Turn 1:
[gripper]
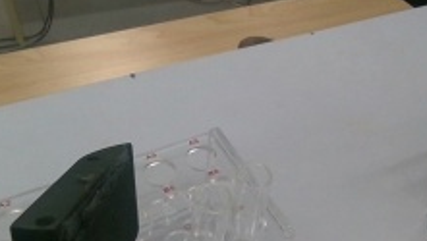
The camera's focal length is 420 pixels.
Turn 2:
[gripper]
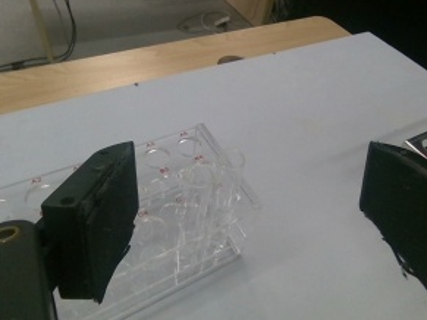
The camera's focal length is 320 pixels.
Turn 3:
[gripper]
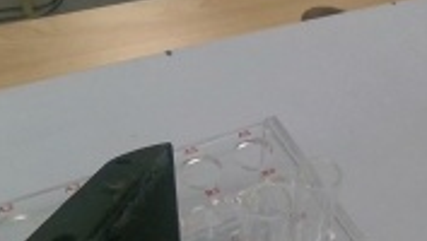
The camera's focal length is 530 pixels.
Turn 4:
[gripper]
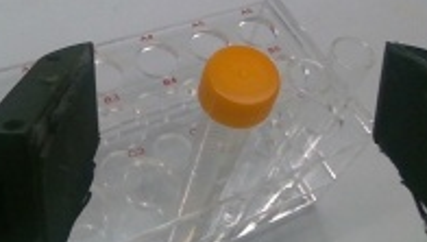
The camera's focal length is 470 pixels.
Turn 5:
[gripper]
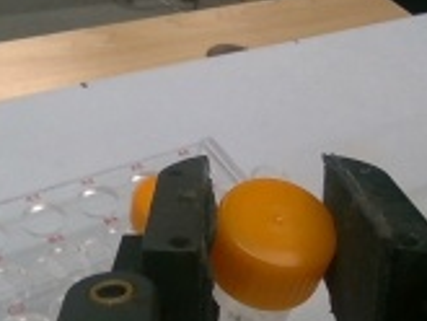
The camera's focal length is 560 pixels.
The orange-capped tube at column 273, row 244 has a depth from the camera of 9 cm.
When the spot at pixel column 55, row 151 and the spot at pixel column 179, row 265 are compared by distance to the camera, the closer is the spot at pixel column 179, row 265.
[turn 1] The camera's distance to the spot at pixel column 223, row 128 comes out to 34 cm.
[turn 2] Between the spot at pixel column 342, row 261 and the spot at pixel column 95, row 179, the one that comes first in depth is the spot at pixel column 95, row 179.
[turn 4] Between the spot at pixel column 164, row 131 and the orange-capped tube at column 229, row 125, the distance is 5 cm.
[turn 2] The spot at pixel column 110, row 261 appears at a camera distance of 8 cm.
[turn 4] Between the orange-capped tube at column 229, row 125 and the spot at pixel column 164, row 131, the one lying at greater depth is the spot at pixel column 164, row 131.
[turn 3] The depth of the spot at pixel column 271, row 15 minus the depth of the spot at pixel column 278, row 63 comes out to 8 cm.
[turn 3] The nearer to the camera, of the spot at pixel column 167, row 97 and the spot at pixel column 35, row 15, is the spot at pixel column 167, row 97.
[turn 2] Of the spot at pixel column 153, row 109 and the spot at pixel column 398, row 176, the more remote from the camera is the spot at pixel column 153, row 109.
